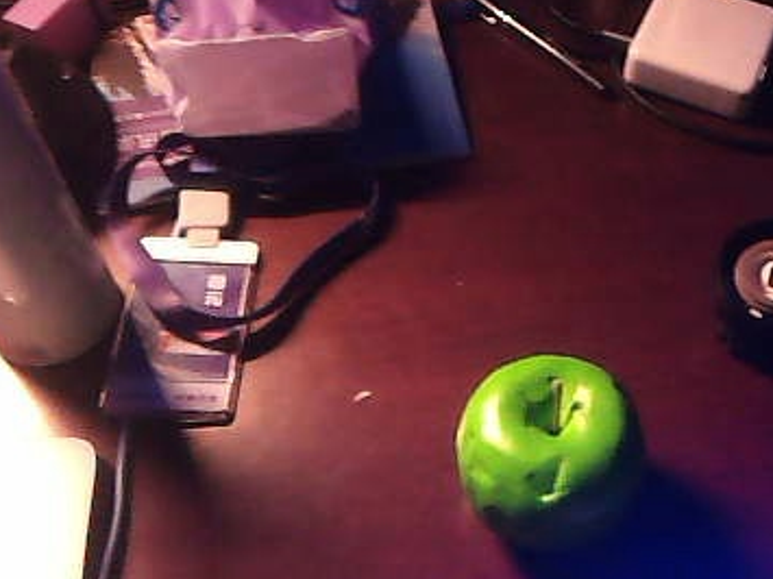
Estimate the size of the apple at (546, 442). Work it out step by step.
Physical size ≈ 7.8 cm
Opposite edges: (518, 358), (578, 537)
Apparent size = sqrt((578 - 518)^2 + (537 - 358)^2) = 189 px
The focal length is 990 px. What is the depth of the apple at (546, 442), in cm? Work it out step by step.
Distance from the camera = focal length * physical size / apparent size = 990 * 7.8 / 189 = 40.9 cm
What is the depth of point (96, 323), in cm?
49.0
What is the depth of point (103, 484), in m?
0.450
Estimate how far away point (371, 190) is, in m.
0.557
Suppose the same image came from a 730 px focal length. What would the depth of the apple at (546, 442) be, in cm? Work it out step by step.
Distance from the camera = focal length * physical size / apparent size = 730 * 7.8 / 189 = 30.1 cm
